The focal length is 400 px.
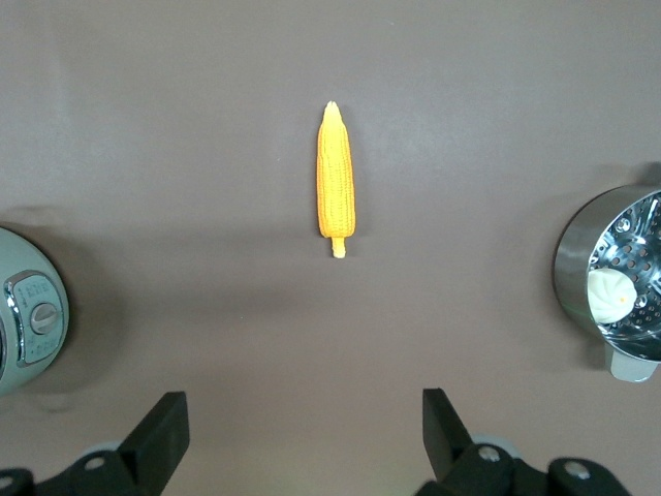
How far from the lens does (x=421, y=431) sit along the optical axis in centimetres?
63.4

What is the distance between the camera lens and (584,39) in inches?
20.66

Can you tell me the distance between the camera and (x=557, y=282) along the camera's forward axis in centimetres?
57.6

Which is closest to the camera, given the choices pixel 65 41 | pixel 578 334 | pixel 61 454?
pixel 65 41

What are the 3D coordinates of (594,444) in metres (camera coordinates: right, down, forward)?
(0.421, 0.314, 0.637)

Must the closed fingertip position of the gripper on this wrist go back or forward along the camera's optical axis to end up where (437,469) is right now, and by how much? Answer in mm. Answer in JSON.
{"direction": "back", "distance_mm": 36}

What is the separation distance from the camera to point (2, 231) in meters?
0.54

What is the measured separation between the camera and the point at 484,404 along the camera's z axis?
2.049ft

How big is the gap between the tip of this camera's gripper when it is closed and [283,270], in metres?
0.43

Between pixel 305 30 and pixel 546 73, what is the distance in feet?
1.08

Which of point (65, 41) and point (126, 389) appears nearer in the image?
point (65, 41)

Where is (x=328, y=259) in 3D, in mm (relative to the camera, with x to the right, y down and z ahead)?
(-6, 15, 585)

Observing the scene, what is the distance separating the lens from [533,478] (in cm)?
10.0

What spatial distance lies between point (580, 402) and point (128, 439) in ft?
2.31

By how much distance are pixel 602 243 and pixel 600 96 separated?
20.5 centimetres

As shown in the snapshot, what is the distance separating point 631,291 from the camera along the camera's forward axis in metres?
0.55

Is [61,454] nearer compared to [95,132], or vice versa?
[95,132]

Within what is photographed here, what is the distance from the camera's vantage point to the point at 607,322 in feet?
1.83

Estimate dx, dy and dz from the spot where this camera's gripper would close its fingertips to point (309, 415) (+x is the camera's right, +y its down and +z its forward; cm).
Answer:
(-2.7, 20.3, 46.7)

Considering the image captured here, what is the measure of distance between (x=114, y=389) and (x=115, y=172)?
338 millimetres

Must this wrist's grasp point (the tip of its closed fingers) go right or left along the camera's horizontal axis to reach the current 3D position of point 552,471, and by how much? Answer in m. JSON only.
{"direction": "right", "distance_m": 0.065}

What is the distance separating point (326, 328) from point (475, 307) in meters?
0.23

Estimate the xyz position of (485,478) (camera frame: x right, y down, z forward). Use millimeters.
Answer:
(36, 55, 94)

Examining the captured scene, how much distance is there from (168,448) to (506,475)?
10.4 cm

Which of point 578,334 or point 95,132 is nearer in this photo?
point 95,132

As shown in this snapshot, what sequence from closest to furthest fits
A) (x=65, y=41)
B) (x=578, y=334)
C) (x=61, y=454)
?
(x=65, y=41) < (x=578, y=334) < (x=61, y=454)

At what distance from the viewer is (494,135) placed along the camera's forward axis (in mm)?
549
